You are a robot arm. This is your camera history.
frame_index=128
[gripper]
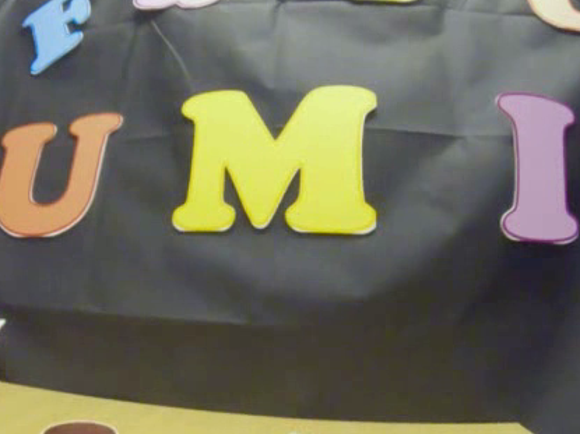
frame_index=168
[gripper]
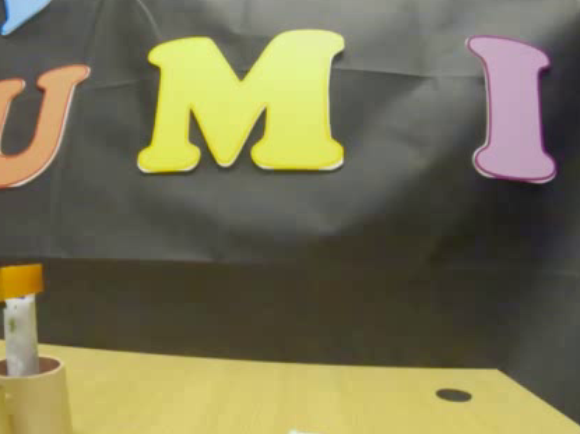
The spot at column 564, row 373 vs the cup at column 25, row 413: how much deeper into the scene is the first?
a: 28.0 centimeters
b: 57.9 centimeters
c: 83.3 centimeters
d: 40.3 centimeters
d
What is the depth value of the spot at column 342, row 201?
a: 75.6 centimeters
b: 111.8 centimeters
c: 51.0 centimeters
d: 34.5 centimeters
a
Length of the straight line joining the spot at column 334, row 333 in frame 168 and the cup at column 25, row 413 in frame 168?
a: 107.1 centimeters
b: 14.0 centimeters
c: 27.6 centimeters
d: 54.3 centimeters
d
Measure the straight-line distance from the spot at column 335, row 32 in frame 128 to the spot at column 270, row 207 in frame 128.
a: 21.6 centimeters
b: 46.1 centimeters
b
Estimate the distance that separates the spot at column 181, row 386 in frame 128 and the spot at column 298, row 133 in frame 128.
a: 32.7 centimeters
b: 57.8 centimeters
b
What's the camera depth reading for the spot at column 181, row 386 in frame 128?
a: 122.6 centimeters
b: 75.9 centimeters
b
